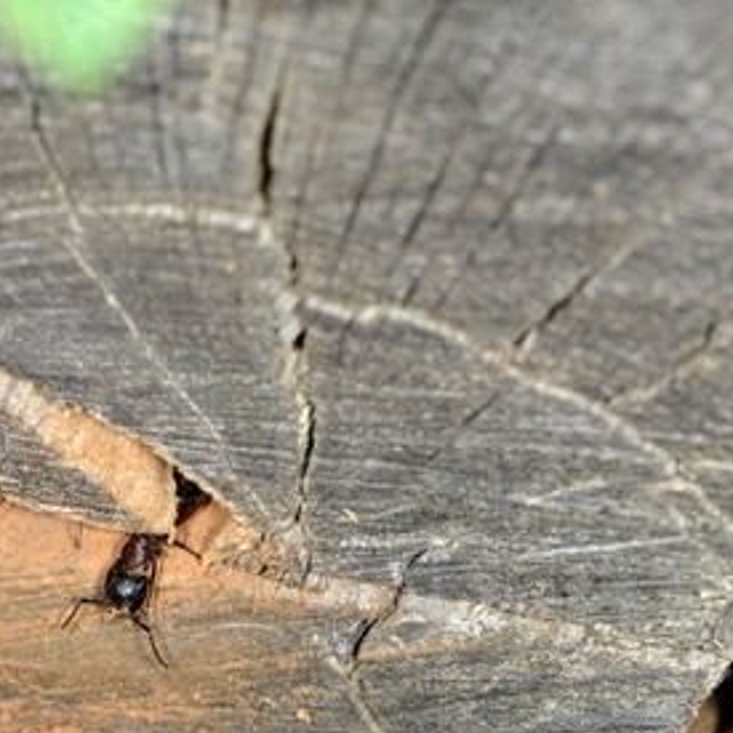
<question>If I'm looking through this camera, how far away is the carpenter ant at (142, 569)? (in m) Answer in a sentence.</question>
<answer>The camera depth at the carpenter ant at (142, 569) is 0.089 m.</answer>
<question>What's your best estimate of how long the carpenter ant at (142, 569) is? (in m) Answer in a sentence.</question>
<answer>The longest side of the carpenter ant at (142, 569) is approximately 0.012 m.</answer>
